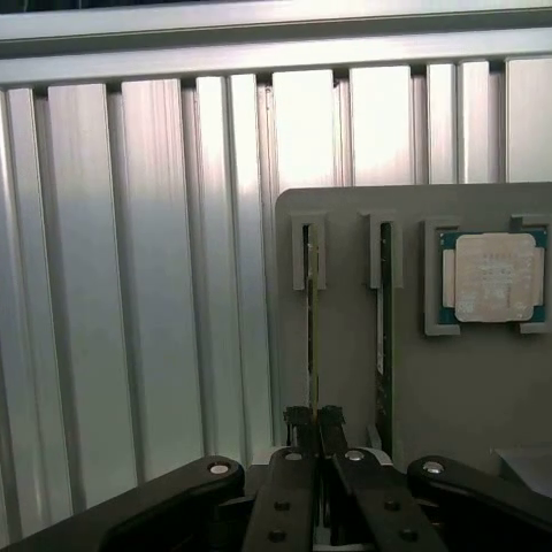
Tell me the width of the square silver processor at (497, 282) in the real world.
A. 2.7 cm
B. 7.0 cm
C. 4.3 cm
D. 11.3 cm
C

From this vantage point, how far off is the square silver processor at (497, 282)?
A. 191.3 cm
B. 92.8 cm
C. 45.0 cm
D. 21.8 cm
D

